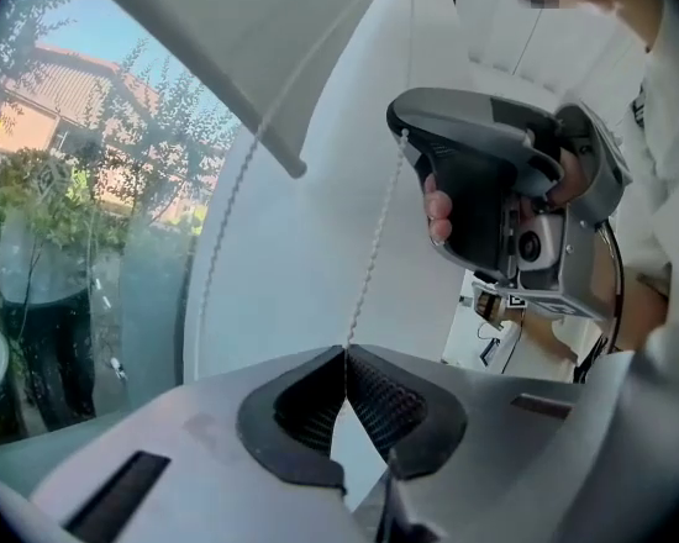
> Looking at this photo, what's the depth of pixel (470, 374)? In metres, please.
0.061 metres.
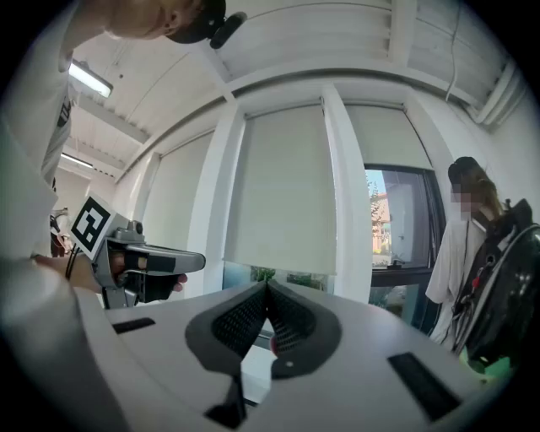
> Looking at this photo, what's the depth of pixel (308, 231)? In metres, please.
0.681 metres.
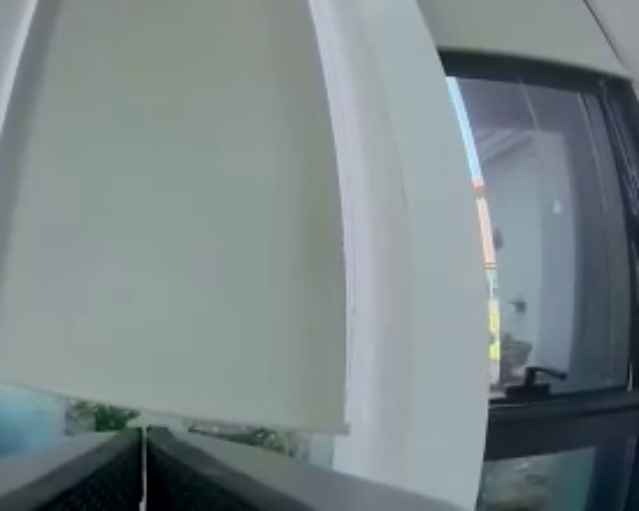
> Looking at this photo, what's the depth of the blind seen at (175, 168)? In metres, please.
0.557 metres.
